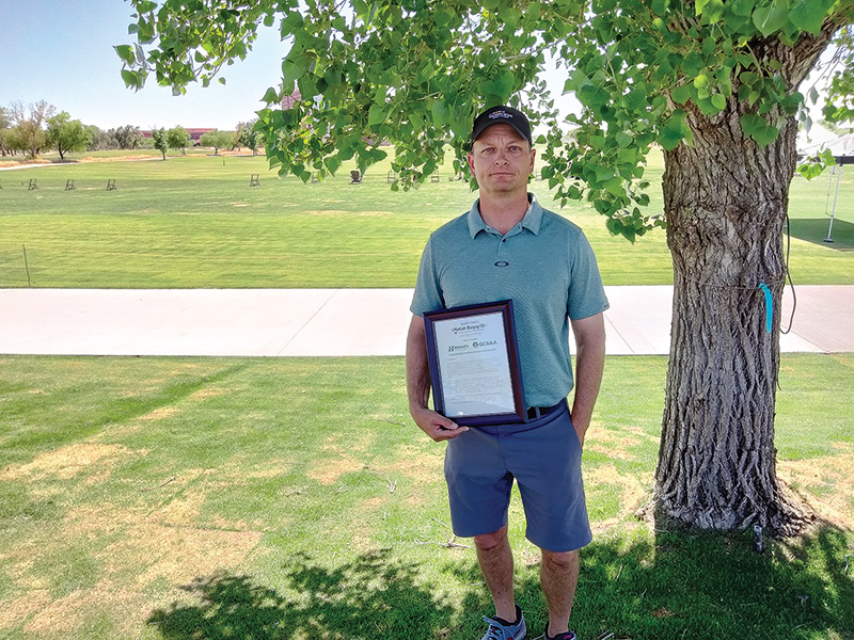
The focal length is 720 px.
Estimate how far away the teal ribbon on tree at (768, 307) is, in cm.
344.9
